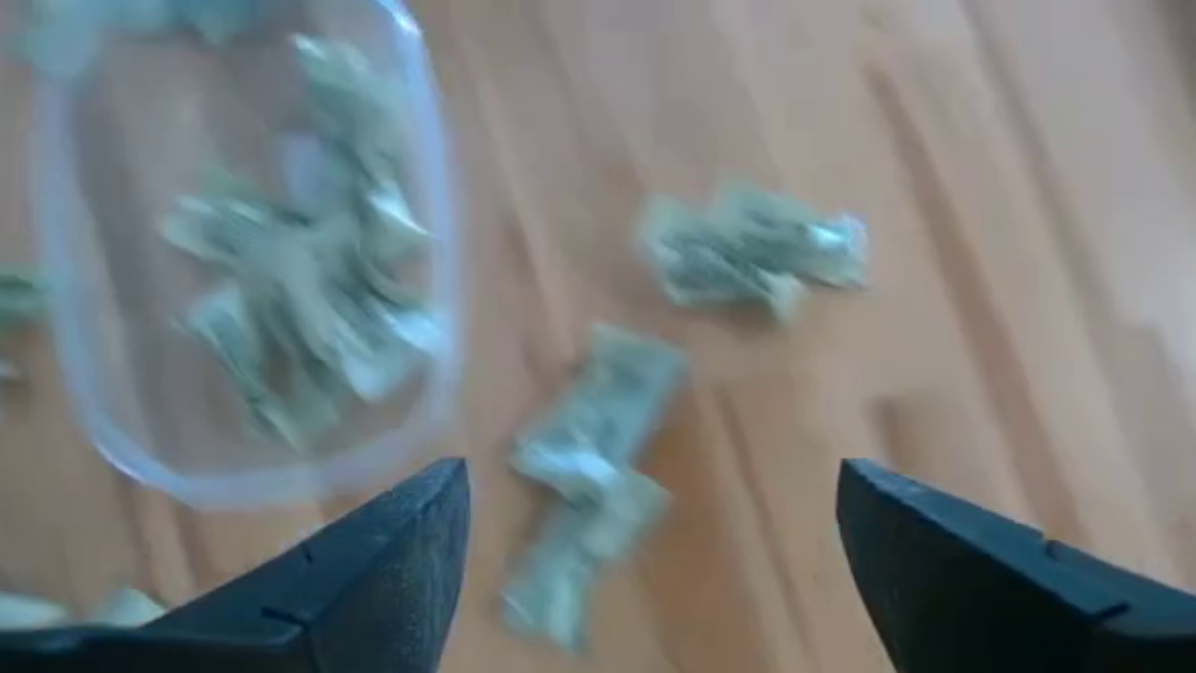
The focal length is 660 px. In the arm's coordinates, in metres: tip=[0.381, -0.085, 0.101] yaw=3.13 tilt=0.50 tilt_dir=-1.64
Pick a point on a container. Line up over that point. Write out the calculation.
Container: pixel (176, 103)
Spot straight below the gripper: (621, 474)
Gap right in the picture ~ -0.147 m
Gap up in the picture ~ 0.119 m
Picture right, in the arm's axes = (cos(yaw), sin(yaw)) = (cos(3.13), sin(3.13)) = (-1.000, 0.012)
Picture up, in the arm's axes = (-sin(yaw), cos(yaw)) = (-0.012, -1.000)
Move = gap right * picture right + gap up * picture up = -0.147 * (-1.000, 0.012) + 0.119 * (-0.012, -1.000) = (0.146, -0.121) m
Goal = tip + move = (0.381, -0.085) + (0.146, -0.121) = (0.527, -0.206) m
Length of the move = sqrt(0.146**2 + (-0.121)**2) = 0.190 m
Lined up already (within 0.02 m)? 0.190 >= 0.02, so no
